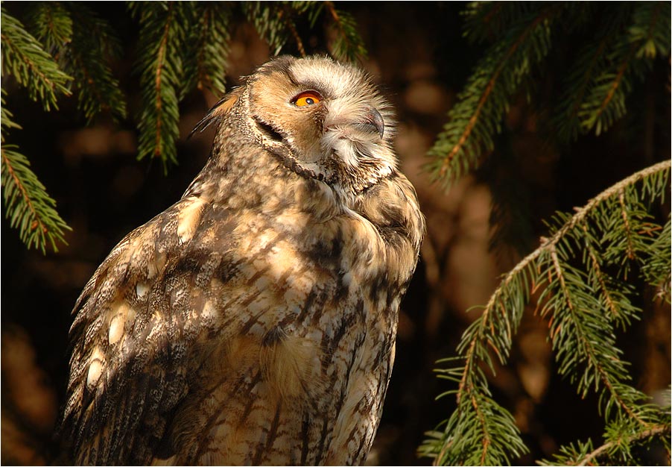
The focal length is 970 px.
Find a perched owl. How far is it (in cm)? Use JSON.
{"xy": [255, 289], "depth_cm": 48.8}
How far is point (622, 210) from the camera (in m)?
0.592
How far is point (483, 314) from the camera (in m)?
0.594
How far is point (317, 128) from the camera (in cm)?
52.2
